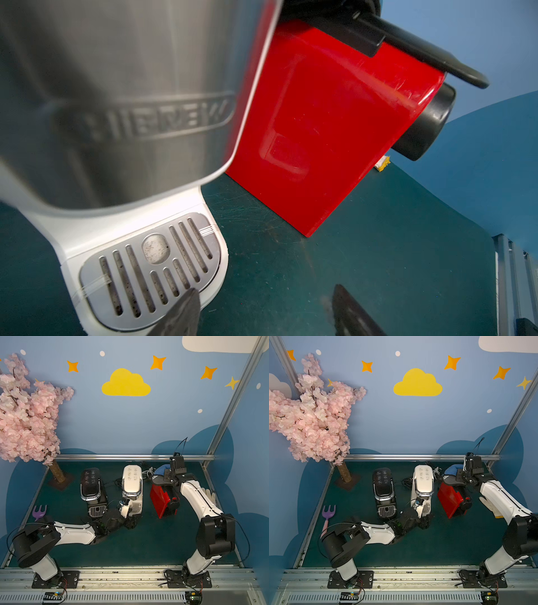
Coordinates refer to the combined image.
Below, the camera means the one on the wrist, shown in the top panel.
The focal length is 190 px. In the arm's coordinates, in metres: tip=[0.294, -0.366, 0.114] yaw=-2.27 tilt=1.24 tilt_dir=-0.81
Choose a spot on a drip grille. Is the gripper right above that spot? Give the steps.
Drip grille: at (151, 270)
Where the gripper would land: (232, 312)
Gap right in the picture ≈ -0.070 m
Gap up in the picture ≈ 0.020 m
Picture right, in the arm's axes = (cos(yaw), sin(yaw)) = (cos(-2.27), sin(-2.27)) = (-0.644, -0.765)
Picture up, in the arm's axes = (-sin(yaw), cos(yaw)) = (0.765, -0.644)
Move = gap right · picture right + gap up · picture up = -0.070 · (-0.644, -0.765) + 0.020 · (0.765, -0.644) = (0.060, 0.041) m
New position = tip + move = (0.294, -0.366) + (0.060, 0.041) = (0.354, -0.325) m
Distance to move = √(0.060² + 0.041²) = 0.073 m
Lined up (within 0.02 m)? 0.073 ≥ 0.02, so no
